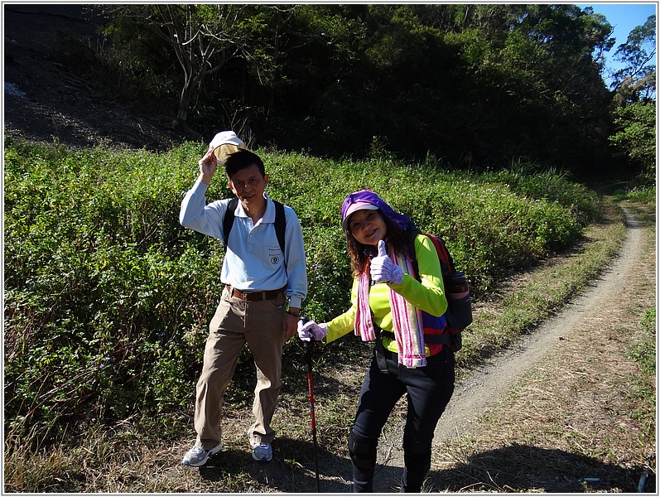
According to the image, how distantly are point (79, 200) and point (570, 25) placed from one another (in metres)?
37.4

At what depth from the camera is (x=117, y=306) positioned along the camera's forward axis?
3.84m

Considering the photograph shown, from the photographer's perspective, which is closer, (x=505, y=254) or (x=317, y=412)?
(x=317, y=412)

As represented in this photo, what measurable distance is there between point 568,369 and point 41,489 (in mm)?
4184

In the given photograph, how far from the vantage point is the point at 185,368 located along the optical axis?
3830 millimetres

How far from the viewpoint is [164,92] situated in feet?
49.2

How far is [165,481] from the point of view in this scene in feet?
9.65

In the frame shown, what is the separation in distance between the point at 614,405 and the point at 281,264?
2949 millimetres

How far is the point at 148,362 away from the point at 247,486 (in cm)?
126

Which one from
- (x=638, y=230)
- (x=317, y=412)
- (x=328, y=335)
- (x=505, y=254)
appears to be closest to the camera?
(x=328, y=335)

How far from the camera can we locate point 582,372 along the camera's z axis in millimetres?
4570

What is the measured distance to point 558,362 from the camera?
4793mm

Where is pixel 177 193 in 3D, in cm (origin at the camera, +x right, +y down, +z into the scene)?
(-182, -66, 607)

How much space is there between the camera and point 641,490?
9.71 ft

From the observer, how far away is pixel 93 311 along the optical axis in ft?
12.8

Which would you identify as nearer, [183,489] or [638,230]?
[183,489]

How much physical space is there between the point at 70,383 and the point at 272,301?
1.42 metres

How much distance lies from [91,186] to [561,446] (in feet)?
17.9

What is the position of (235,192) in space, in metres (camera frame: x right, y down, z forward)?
(-0.54, -0.32, 2.92)

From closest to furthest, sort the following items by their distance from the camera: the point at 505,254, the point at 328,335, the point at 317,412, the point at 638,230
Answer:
1. the point at 328,335
2. the point at 317,412
3. the point at 505,254
4. the point at 638,230

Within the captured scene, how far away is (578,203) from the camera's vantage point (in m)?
13.8

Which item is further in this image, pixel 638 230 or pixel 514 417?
pixel 638 230

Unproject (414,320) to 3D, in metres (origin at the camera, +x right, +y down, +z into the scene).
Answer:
(0.40, 0.34, 2.41)
